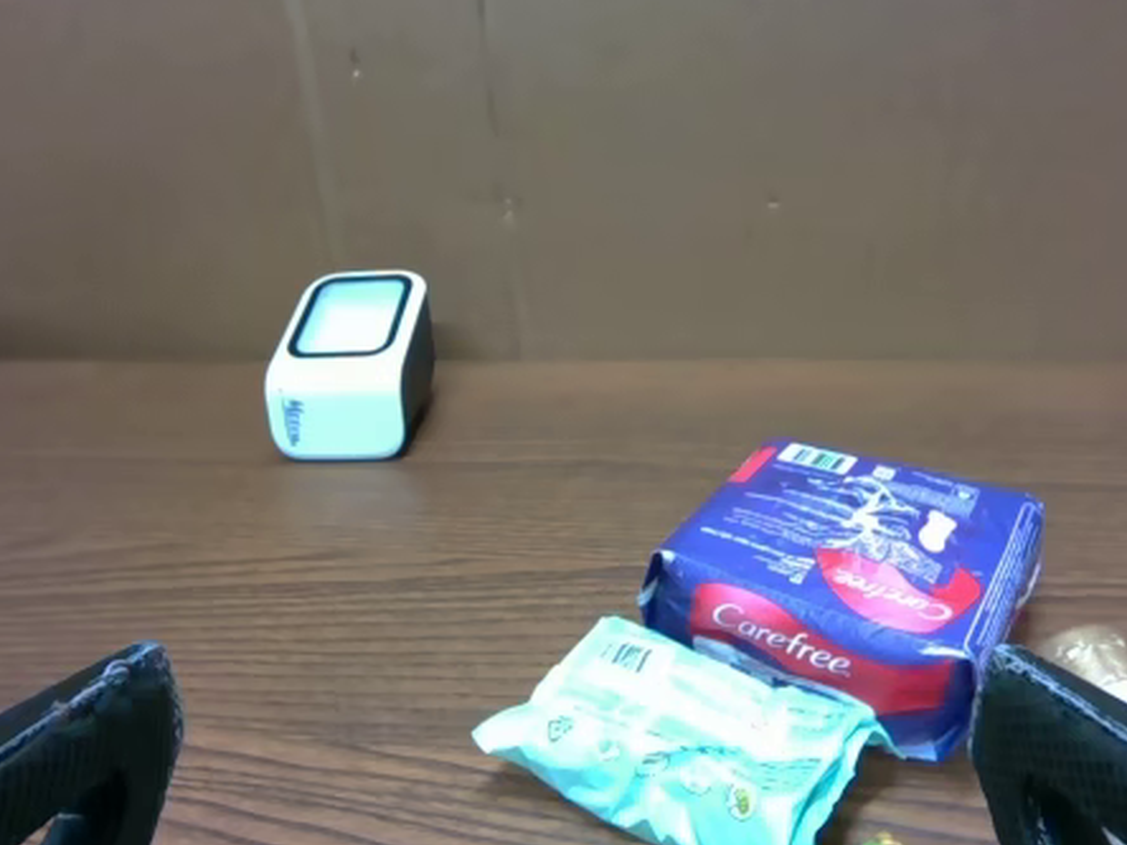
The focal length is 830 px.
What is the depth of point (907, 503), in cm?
33.8
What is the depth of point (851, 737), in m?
0.272
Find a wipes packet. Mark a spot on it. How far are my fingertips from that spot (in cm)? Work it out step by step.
Where the fingertips would meet: at (569, 689), depth ≈ 9.5 cm
Wipes packet: at (706, 757), depth ≈ 27.0 cm
Ahead = object depth − fingertip depth = 27.0 − 9.5 = 17.5 cm
Right of the fingertips ≈ 4.5 cm
Down from the fingertips ≈ 8.7 cm
Distance = √(ahead² + right² + down²) = √(17.5² + 4.5² + 8.7²) = 20.1 cm
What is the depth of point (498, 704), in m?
0.335
